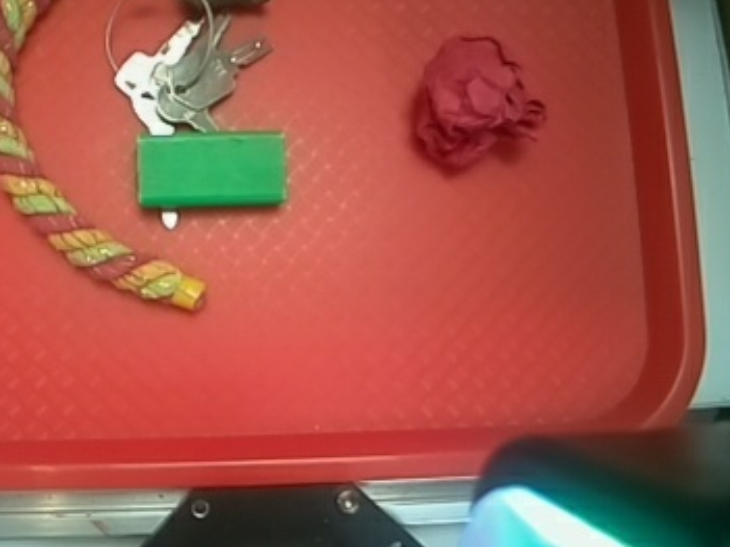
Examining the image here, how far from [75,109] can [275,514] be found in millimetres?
194

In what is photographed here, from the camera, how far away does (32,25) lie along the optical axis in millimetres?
287

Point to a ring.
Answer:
(175,69)

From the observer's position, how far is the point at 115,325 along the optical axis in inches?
11.05

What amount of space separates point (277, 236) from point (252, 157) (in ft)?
0.12

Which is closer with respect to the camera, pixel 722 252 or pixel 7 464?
pixel 7 464

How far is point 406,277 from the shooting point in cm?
31.0

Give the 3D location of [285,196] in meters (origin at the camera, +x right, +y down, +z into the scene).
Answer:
(-0.032, -0.032, 0.286)

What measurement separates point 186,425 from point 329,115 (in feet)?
0.49

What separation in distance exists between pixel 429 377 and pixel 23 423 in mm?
177

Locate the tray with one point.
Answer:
(217, 435)

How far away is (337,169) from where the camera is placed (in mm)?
308

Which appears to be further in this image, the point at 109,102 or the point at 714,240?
the point at 714,240

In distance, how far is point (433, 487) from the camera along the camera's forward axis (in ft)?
1.00

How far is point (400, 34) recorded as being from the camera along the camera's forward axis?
1.059 ft

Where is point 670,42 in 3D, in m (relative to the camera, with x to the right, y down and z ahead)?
(0.139, -0.105, 0.335)

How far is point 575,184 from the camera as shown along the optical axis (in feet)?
1.09

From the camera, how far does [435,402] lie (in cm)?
30.8
